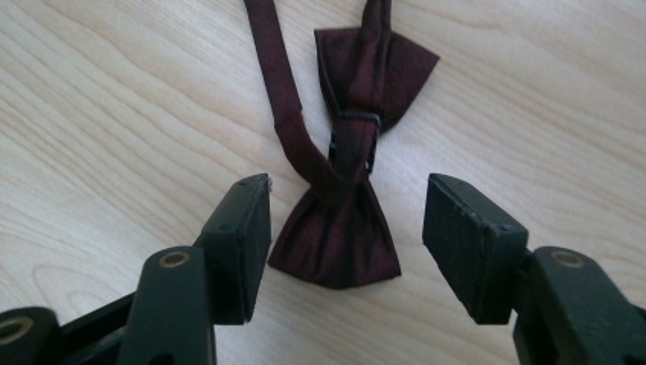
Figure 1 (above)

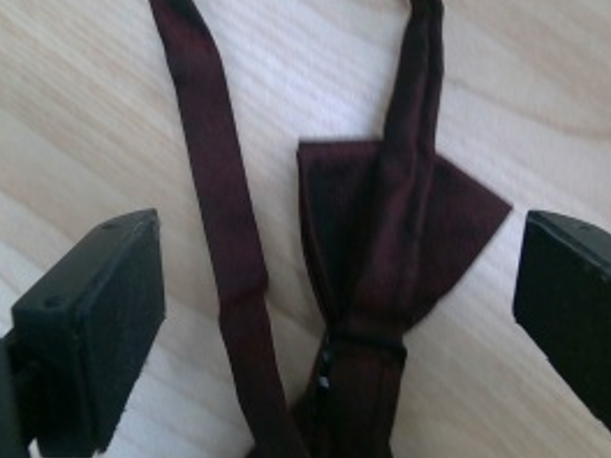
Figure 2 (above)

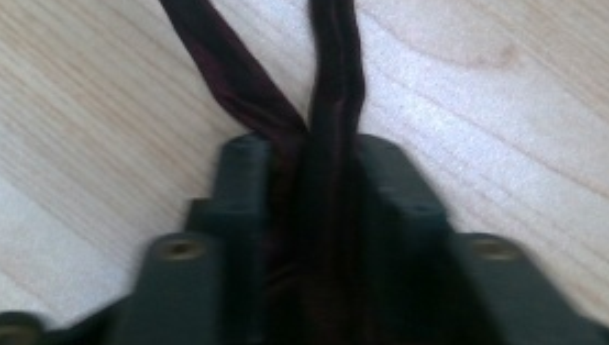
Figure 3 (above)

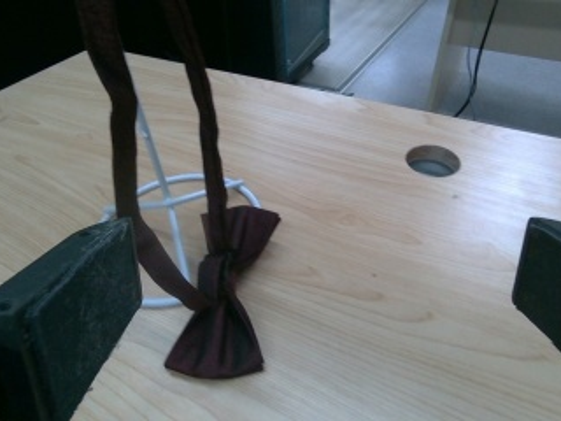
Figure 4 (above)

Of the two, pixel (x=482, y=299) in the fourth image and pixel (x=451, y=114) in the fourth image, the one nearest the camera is pixel (x=482, y=299) in the fourth image.
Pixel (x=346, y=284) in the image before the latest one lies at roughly 0.095 metres from the camera.
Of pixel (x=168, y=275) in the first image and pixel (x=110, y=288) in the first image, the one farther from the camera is pixel (x=110, y=288) in the first image.
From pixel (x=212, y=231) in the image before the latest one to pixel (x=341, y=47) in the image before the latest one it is 0.055 metres.
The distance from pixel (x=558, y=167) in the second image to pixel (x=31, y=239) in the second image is 0.152 metres.
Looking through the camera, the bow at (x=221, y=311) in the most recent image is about 0.237 metres away.
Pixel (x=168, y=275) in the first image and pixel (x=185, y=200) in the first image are 0.108 metres apart.
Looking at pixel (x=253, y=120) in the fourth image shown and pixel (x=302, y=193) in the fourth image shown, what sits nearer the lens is pixel (x=302, y=193) in the fourth image shown.
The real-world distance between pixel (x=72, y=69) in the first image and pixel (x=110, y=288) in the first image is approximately 0.112 metres.
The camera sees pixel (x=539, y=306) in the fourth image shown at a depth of 0.084 metres.
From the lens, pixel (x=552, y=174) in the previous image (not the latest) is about 0.114 metres away.
